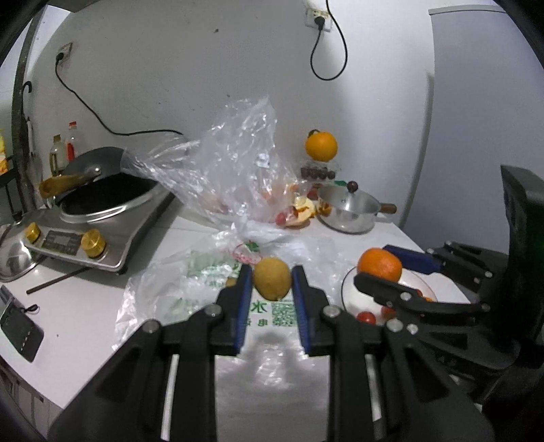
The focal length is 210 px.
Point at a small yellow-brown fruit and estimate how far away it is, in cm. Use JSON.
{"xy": [271, 273], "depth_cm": 10.9}
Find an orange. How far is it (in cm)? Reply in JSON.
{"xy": [378, 263], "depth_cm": 13.9}
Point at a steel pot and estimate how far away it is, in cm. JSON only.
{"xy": [348, 212], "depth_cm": 42.6}
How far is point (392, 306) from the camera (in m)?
0.108
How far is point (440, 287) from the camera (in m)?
0.296
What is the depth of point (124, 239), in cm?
24.7
